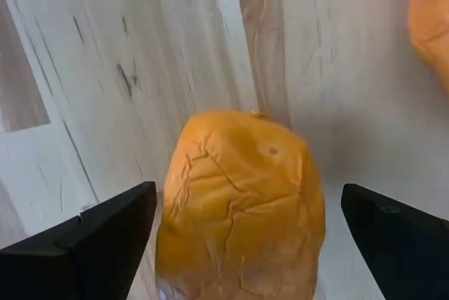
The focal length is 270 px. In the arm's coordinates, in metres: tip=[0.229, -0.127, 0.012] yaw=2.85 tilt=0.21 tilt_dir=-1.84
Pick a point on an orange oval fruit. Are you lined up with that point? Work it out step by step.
Orange oval fruit: at (242, 228)
Where the gripper would land: (249, 199)
Error right in the picture ≈ -0.005 m
Error up in the picture ≈ 0.004 m
Picture right, in the arm's axes = (cos(yaw), sin(yaw)) = (cos(2.85), sin(2.85)) = (-0.958, 0.287)
Picture up, in the arm's axes = (-sin(yaw), cos(yaw)) = (-0.287, -0.958)
Move = error right × picture right + error up × picture up = -0.005 × (-0.958, 0.287) + 0.004 × (-0.287, -0.958) = (0.004, -0.005) m
New position = tip + move = (0.229, -0.127) + (0.004, -0.005) = (0.233, -0.132) m
Length of the move = √(0.004² + (-0.005)²) = 0.006 m
Lined up (within 0.02 m)? 0.006 < 0.02, so yes
